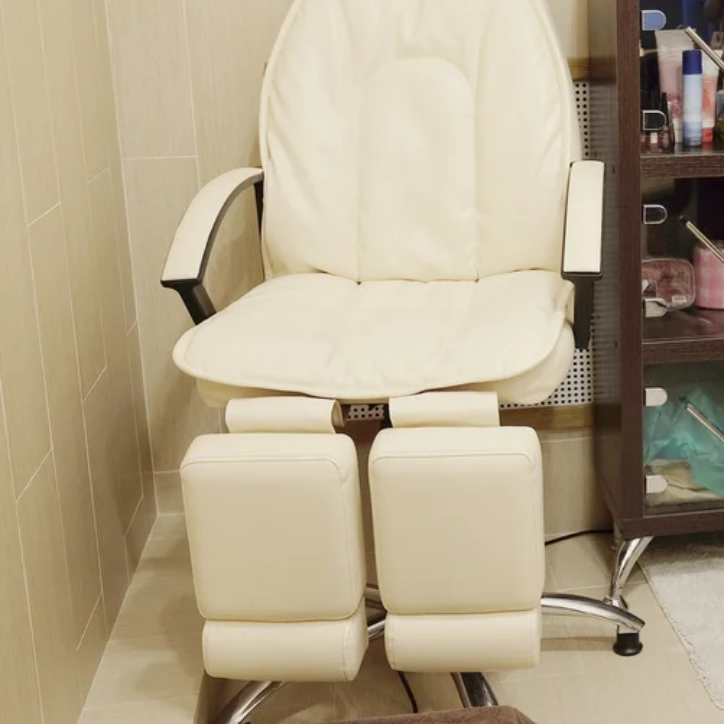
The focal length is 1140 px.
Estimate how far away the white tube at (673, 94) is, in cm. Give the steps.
Edge pixels: (666, 29), (676, 146)
Physical size ≈ 20.8 cm
Apparent size = √((676 − 666)² + (146 − 29)²) = 117 px
Distance from the camera = focal length × physical size ÷ apparent size = 1140 × 20.8 ÷ 117 = 202.7 cm
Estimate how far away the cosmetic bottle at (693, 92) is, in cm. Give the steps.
Edge pixels: (692, 49), (692, 147)
Physical size ≈ 17.3 cm
Apparent size = 147 − 49 = 98 px
Distance from the camera = focal length × physical size ÷ apparent size = 1140 × 17.3 ÷ 98 = 201.2 cm
